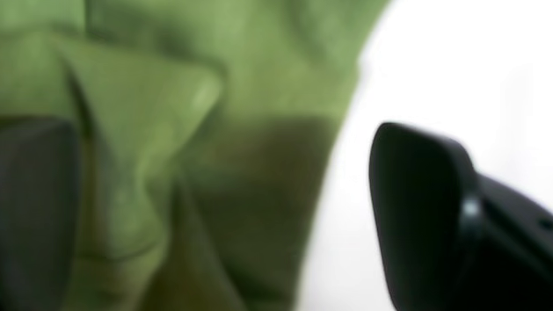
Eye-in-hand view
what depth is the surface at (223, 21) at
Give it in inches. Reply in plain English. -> Somewhere near 5.4in.
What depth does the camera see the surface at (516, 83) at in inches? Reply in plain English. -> Somewhere near 7.3in.
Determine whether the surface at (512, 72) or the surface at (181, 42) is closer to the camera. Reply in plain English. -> The surface at (181, 42) is nearer.
